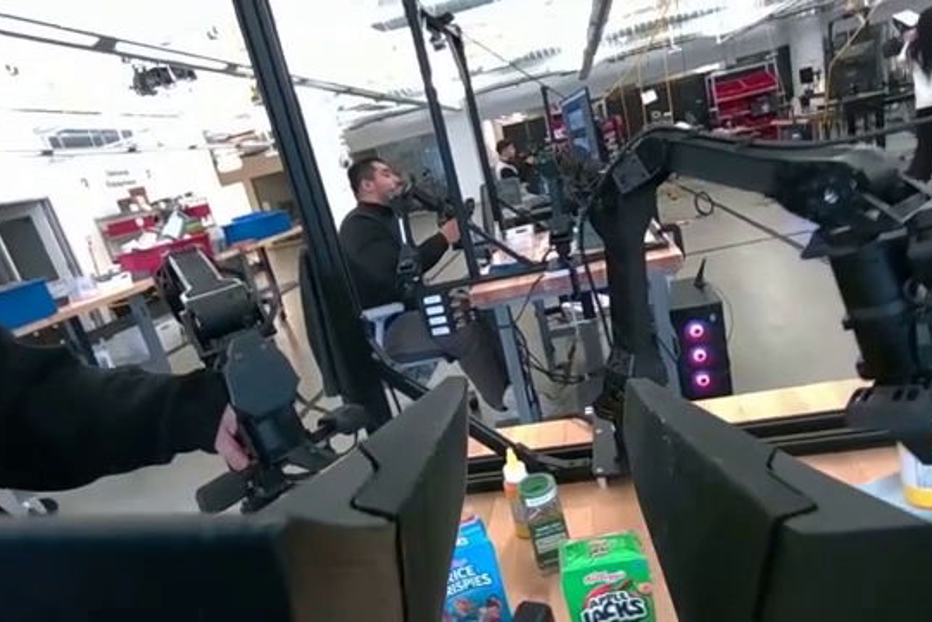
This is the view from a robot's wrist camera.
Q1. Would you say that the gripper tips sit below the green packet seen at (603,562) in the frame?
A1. no

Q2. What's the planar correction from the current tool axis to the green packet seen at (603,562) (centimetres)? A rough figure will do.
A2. 8 to the right / 31 down

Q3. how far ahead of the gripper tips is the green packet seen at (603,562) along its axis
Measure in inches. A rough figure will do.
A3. 11

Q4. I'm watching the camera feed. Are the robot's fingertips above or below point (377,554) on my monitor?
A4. above

